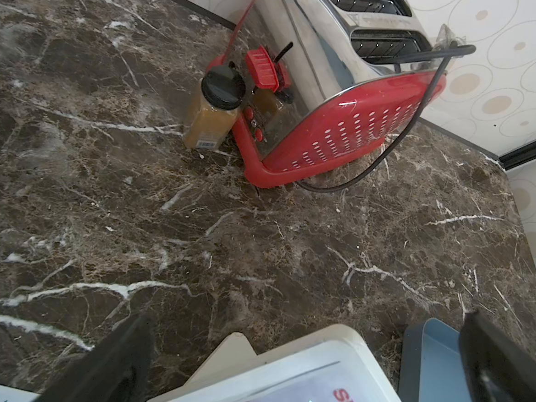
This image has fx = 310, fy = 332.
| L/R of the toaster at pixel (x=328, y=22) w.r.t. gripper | Right |
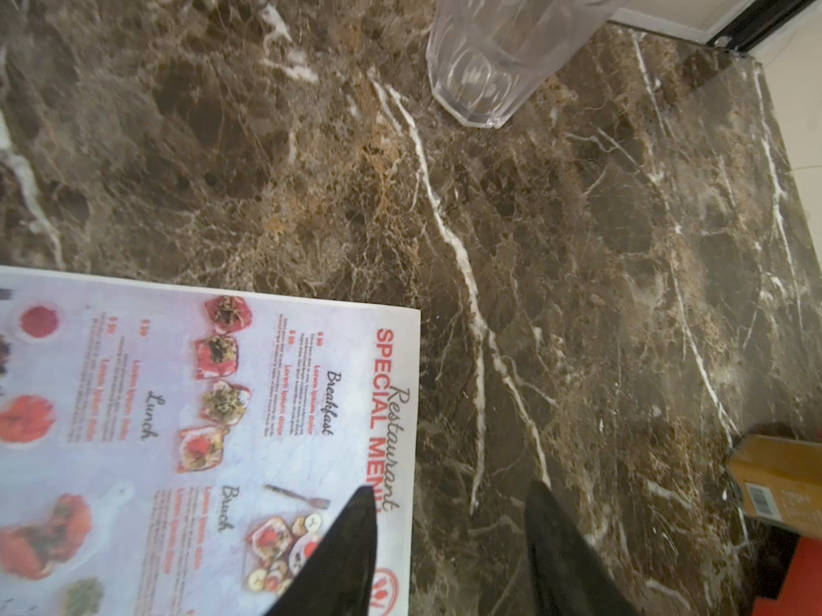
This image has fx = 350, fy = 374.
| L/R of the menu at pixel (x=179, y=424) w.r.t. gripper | Left |
